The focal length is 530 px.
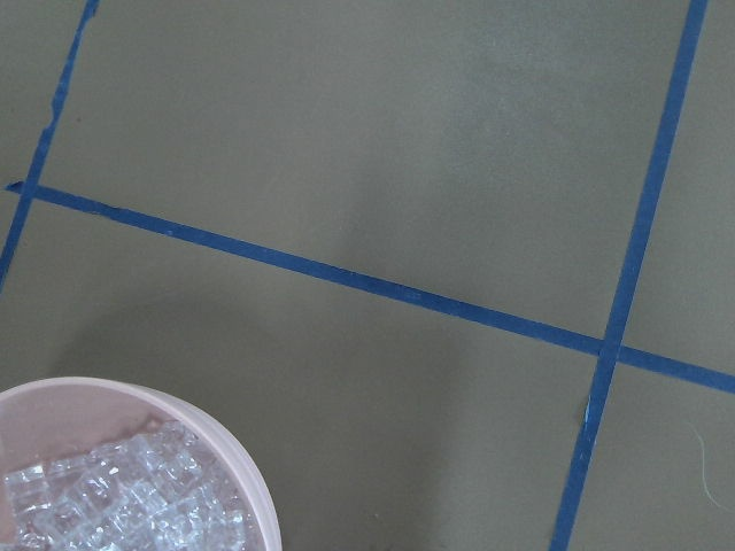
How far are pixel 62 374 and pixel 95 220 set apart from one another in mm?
107

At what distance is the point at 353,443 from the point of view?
330 mm

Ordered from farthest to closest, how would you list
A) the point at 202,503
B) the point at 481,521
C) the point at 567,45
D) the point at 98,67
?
the point at 98,67
the point at 567,45
the point at 481,521
the point at 202,503

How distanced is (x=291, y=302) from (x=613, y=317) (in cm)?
19.9

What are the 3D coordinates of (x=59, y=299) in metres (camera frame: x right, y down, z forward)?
(-0.213, 0.017, 0.365)

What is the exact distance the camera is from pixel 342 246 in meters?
0.343

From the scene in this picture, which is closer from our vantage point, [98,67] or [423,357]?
[423,357]

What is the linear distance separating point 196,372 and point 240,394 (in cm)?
3.3

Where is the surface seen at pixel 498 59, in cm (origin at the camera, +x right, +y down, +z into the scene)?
(8.4, -13.8, 34.2)

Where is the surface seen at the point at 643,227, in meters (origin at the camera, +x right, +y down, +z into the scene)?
(0.166, -0.028, 0.320)

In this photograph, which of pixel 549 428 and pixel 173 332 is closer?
pixel 549 428

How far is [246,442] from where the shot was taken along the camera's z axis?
338 mm

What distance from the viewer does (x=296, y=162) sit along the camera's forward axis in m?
0.353

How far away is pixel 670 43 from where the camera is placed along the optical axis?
0.329 metres

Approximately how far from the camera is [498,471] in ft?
1.042

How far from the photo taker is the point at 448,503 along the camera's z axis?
320 mm

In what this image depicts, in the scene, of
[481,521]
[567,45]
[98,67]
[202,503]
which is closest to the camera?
[202,503]

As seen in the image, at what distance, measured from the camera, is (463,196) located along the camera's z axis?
1.103 feet

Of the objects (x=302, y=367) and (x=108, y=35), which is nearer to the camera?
(x=302, y=367)

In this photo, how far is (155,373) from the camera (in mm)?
351

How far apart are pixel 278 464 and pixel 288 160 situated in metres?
0.197

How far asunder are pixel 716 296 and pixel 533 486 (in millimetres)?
155

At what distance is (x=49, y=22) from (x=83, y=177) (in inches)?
4.85
